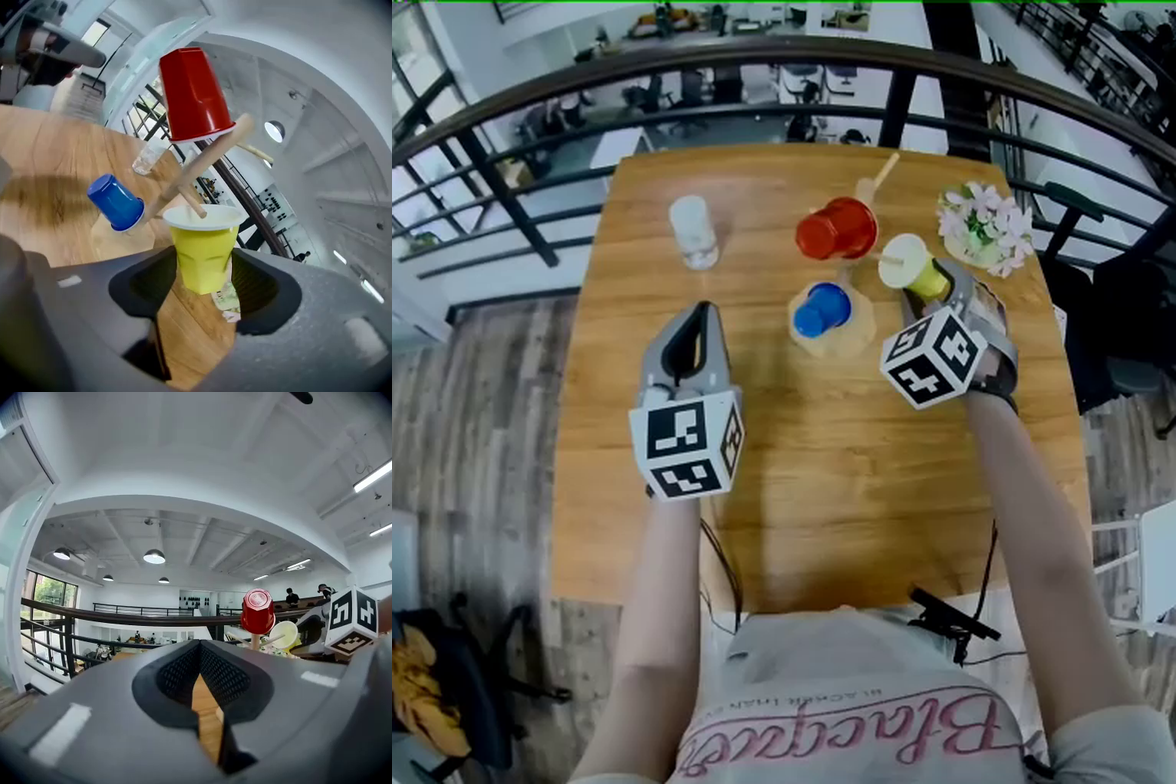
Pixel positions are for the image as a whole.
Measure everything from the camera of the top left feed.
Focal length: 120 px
Q1. Which object has the greater depth, the mug tree at pixel (195, 171) or the surface at (226, 127)? Tell me briefly.
A1. It would be the mug tree at pixel (195, 171).

Q2. How much further from the camera does the surface at (226, 93) appear to be than the surface at (119, 200)? A rough figure will do. Tell me briefly.
A2. It's 352 cm farther away.

Q3. I'd like the distance from the camera to the surface at (281, 99). A rough figure will do. Tell me briefly.
A3. The camera is 224 cm from the surface at (281, 99).

Q4. How far back from the lens is the surface at (220, 108)? A rough figure will do. Tell me briefly.
A4. That's 8 cm.

